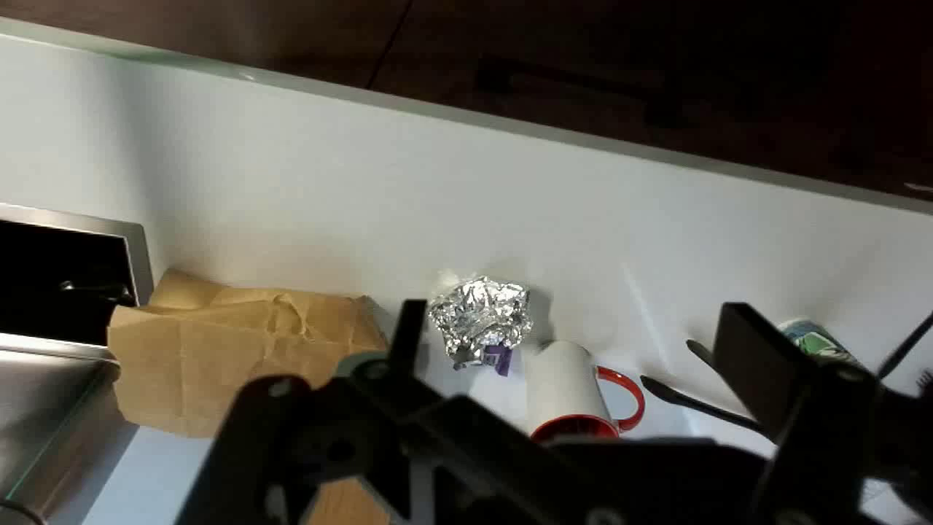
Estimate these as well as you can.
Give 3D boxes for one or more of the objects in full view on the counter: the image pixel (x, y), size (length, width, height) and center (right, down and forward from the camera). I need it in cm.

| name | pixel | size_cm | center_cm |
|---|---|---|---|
| purple wrapper | [498, 356] | [3.4, 2.9, 2.5] | [3.3, 9.9, 57.6] |

